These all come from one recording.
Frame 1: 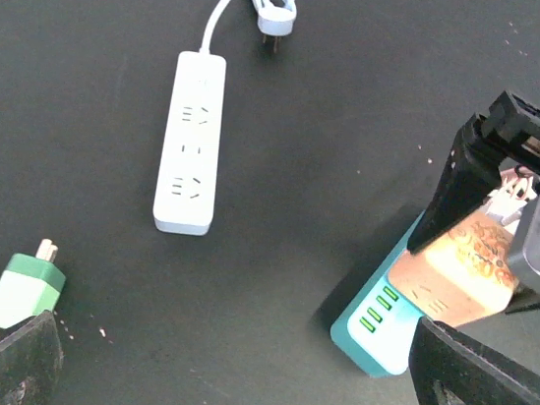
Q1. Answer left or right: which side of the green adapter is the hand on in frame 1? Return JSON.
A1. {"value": "right"}

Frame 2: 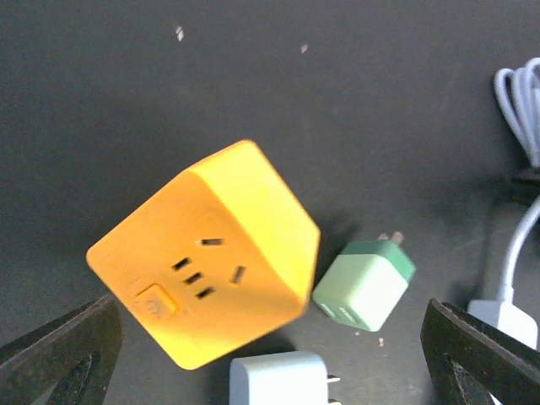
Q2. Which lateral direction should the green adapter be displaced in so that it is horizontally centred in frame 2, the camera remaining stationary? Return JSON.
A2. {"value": "left"}

